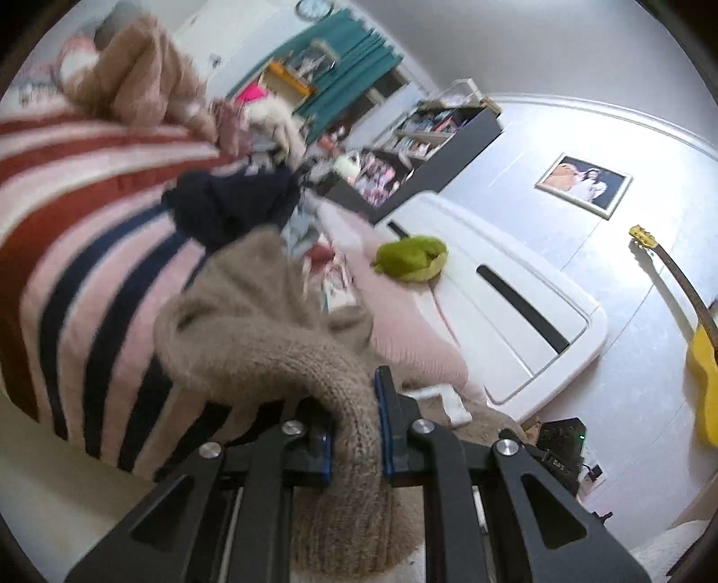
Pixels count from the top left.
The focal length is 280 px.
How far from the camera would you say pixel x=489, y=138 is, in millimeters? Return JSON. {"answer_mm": 1631}
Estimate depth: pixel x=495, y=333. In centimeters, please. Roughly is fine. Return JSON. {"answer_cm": 88}
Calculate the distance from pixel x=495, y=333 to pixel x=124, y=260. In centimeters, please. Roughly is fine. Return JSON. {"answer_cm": 101}
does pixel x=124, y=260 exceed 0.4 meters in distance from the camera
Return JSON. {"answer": false}
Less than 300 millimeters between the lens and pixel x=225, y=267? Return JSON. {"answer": true}
